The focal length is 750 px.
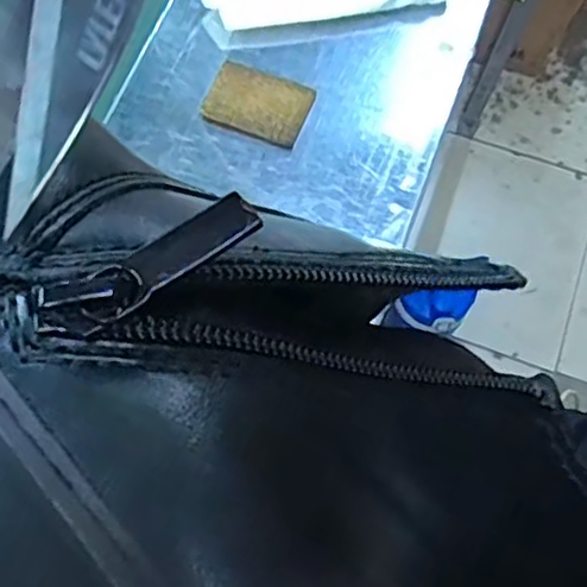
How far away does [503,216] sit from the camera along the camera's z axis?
4.396 feet

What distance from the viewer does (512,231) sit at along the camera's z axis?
4.402 ft

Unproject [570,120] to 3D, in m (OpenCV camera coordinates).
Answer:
(0.517, -0.323, 1.475)

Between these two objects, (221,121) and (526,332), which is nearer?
(221,121)

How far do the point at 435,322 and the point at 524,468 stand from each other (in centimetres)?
94.6

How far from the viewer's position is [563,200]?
139.3cm

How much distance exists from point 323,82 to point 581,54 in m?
1.16

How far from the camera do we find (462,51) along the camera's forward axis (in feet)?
1.91

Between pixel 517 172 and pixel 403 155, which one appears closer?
pixel 403 155

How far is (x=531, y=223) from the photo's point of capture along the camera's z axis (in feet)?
4.44

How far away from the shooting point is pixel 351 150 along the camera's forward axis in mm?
540

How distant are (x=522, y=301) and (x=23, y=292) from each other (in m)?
1.24

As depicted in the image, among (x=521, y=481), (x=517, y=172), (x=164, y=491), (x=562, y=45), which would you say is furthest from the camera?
(x=562, y=45)

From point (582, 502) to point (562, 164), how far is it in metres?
1.39

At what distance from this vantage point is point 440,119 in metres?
0.57

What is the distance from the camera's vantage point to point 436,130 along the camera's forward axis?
56.3 cm

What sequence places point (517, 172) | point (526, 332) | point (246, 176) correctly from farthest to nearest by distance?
point (517, 172)
point (526, 332)
point (246, 176)

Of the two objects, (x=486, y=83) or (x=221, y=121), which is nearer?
(x=221, y=121)

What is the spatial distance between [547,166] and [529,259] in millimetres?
203

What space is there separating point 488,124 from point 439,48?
912 mm

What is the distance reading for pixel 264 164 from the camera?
1.723ft

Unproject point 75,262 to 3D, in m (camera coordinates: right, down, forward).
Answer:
(-0.033, -0.005, 0.112)

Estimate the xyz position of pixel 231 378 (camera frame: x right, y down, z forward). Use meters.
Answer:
(-0.010, 0.013, 0.112)
